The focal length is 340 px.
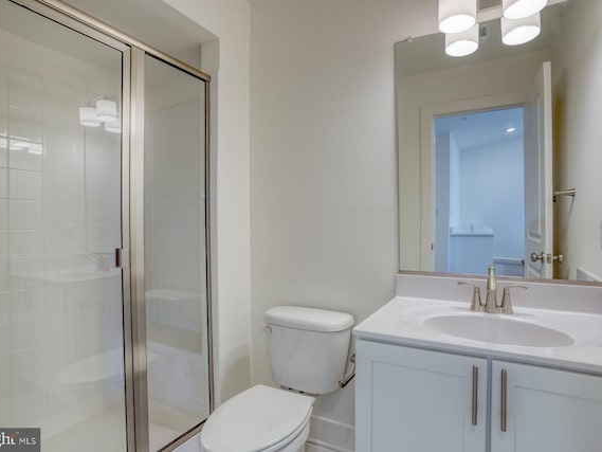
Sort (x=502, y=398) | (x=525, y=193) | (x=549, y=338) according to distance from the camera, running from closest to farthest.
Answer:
1. (x=502, y=398)
2. (x=549, y=338)
3. (x=525, y=193)

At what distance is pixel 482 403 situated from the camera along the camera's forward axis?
3.04ft

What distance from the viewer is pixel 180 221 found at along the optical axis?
187 cm

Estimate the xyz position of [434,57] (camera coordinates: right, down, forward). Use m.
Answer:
(0.59, -0.74, 1.49)

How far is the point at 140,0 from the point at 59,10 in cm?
33

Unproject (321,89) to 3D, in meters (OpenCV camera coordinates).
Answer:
(0.10, -0.70, 1.73)

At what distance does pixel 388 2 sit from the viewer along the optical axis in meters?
1.55

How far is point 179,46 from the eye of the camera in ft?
6.07

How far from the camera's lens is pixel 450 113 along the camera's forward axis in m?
1.48

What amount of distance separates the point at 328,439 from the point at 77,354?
1.38m

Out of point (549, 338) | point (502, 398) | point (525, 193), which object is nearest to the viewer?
point (502, 398)

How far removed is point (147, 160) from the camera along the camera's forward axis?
1613mm

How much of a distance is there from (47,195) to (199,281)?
0.84 m

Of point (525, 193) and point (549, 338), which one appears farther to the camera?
point (525, 193)

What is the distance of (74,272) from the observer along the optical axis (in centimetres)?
172

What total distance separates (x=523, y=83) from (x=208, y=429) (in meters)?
1.79

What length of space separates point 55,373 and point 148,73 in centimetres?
156

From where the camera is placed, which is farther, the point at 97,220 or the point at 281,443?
the point at 97,220

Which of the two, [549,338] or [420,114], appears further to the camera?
[420,114]

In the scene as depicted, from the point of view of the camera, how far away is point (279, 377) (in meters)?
1.63

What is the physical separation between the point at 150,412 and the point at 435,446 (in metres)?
1.30

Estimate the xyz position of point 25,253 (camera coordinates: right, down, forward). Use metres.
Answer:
(-1.31, 0.13, 1.62)

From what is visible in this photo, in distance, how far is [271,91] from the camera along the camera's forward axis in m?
1.88
